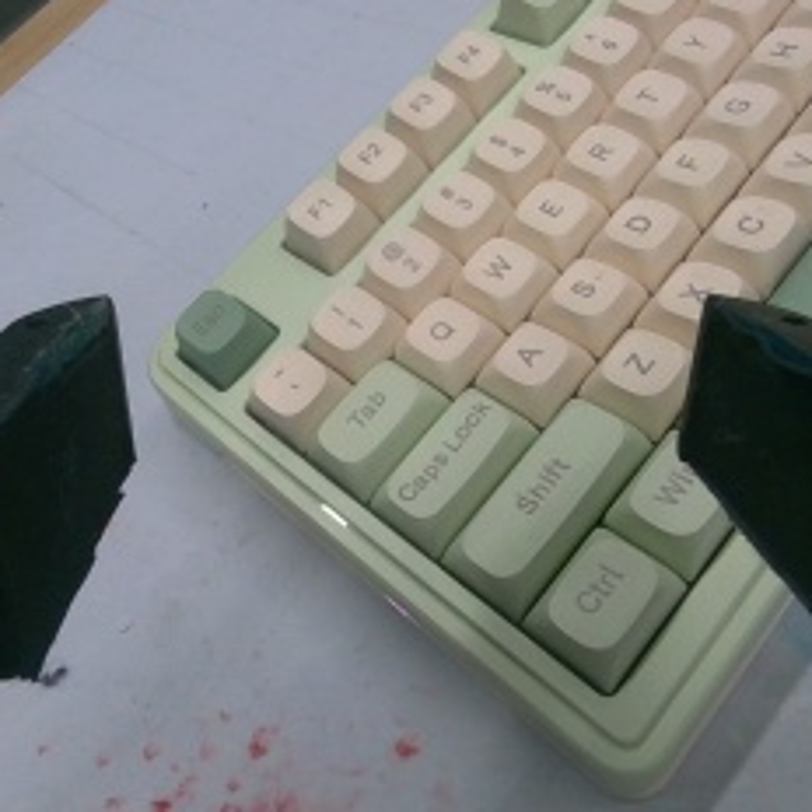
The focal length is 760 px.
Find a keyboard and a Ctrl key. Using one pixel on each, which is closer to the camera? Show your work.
Keyboard: pixel (796, 138), depth ≈ 15.6 cm
Ctrl key: pixel (600, 610), depth ≈ 12.3 cm
Depths: 12.3 < 15.6
Answer: Ctrl key
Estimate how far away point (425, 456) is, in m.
0.15
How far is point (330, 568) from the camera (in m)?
0.17
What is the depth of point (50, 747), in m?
0.17
